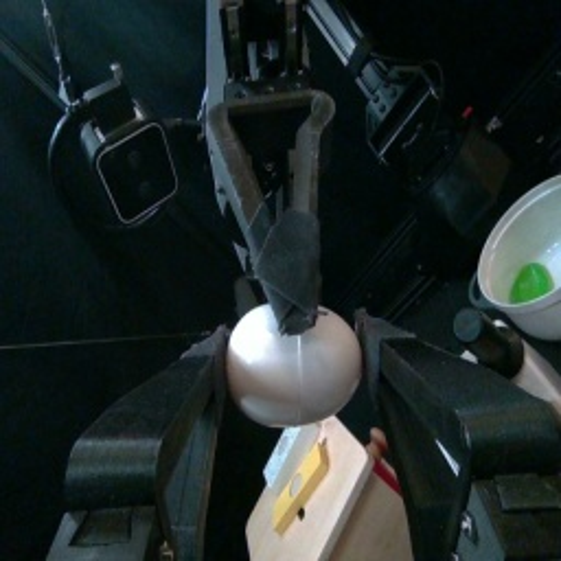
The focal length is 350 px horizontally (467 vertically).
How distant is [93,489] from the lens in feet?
0.224

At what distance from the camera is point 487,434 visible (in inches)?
2.80

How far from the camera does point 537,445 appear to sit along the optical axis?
0.071 meters

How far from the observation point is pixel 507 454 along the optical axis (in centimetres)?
7.0
